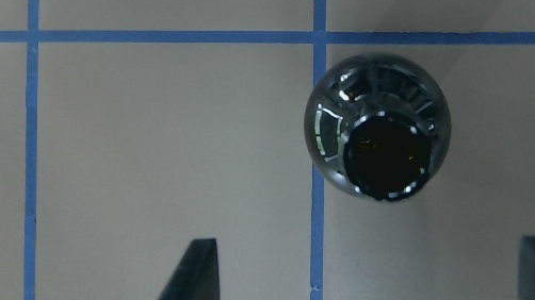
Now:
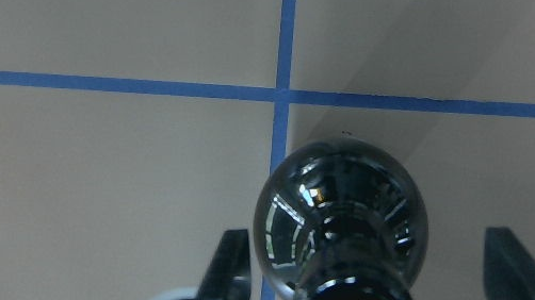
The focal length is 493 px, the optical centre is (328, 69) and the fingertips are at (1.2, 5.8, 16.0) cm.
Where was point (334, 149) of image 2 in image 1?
[367, 60]
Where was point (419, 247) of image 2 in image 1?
[442, 141]
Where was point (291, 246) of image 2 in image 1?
[337, 139]
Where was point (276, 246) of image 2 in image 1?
[325, 144]
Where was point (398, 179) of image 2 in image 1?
[425, 84]
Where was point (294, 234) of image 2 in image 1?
[337, 127]
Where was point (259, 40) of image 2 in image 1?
out of view
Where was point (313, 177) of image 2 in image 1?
[350, 81]
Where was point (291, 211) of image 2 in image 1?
[333, 112]
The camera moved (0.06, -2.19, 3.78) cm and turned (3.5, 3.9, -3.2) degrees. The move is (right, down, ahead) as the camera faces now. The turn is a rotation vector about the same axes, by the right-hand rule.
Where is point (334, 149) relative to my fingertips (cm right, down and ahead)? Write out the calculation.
In image 1: (367, 60)
Lens distortion: small
Corrected for the turn = (367, 60) rotated by (-3.5, -3.9, 3.2) degrees = (333, 91)
Disparity in y = 91 - 149 = -58 px
Pixels from centre = 91 - 69 = 22 px
Depth = (focal length * move down - pixels from centre * move ahead) / disparity = (493 * (-2.19) - 22 * 3.78) / (-58) = (-1079.67 - 83.16) / (-58) = -1162.83 / (-58) = 20.0 cm
Right of the camera = (x - centre x) * depth / focal length = (334 - 328) * 20.0 / 493 = 0.2 cm
Down from the camera = (y - centre y) * depth / focal length = (149 - 69) * 20.0 / 493 = 3.2 cm
Offset = (right, down, depth) - fingertips = (0.2, 3.2, 20.0) - (1.2, 5.8, 16.0) = (-1.0, -2.6, 4.0) cm
Between the fingers? no
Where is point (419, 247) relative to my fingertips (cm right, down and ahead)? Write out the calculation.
In image 1: (442, 141)
Lens distortion: small
Corrected for the turn = (442, 141) rotated by (-3.5, -3.9, 3.2) degrees = (403, 176)
Disparity in y = 176 - 247 = -71 px
Pixels from centre = 176 - 69 = 107 px
Depth = (focal length * move down - pixels from centre * move ahead) / disparity = (493 * (-2.19) - 107 * 3.78) / (-71) = (-1079.67 - 404.46) / (-71) = -1484.13 / (-71) = 20.9 cm
Right of the camera = (x - centre x) * depth / focal length = (419 - 328) * 20.9 / 493 = 3.9 cm
Down from the camera = (y - centre y) * depth / focal length = (247 - 69) * 20.9 / 493 = 7.5 cm
Offset = (right, down, depth) - fingertips = (3.9, 7.5, 20.9) - (1.2, 5.8, 16.0) = (2.7, 1.7, 4.9) cm
Between the fingers? no
